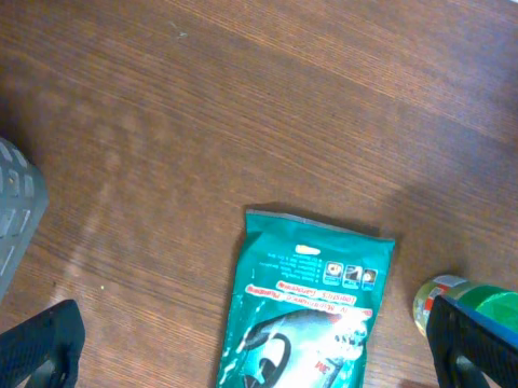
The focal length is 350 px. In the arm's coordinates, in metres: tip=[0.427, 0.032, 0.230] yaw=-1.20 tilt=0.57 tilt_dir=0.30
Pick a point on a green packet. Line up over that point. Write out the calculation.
Green packet: pixel (313, 265)
Spot straight below the gripper: (244, 258)
Gap right in the picture: about 0.060 m
Gap up in the picture: about -0.005 m
Picture right, in the arm's axes = (cos(yaw), sin(yaw)) = (cos(-1.20), sin(-1.20)) = (0.362, -0.932)
Picture up, in the arm's axes = (-sin(yaw), cos(yaw)) = (0.932, 0.362)
Move = gap right * picture right + gap up * picture up = 0.060 * (0.362, -0.932) + (-0.005) * (0.932, 0.362) = (0.017, -0.058) m
New position = tip + move = (0.427, 0.032) + (0.017, -0.058) = (0.444, -0.026) m
Distance to move = sqrt(0.017^2 + (-0.058)^2) = 0.060 m
Lined up to begin with (within 0.02 m)? 0.060 >= 0.02, so no
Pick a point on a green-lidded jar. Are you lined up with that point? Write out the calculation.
Green-lidded jar: pixel (500, 303)
Spot straight below the gripper: (244, 258)
Gap right in the picture: about 0.187 m
Gap up in the picture: about -0.027 m
Picture right, in the arm's axes = (cos(yaw), sin(yaw)) = (cos(-1.20), sin(-1.20)) = (0.362, -0.932)
Picture up, in the arm's axes = (-sin(yaw), cos(yaw)) = (0.932, 0.362)
Move = gap right * picture right + gap up * picture up = 0.187 * (0.362, -0.932) + (-0.027) * (0.932, 0.362) = (0.043, -0.184) m
New position = tip + move = (0.427, 0.032) + (0.043, -0.184) = (0.470, -0.152) m
Distance to move = sqrt(0.043^2 + (-0.184)^2) = 0.189 m
Lined up (within 0.02 m)? 0.189 >= 0.02, so no
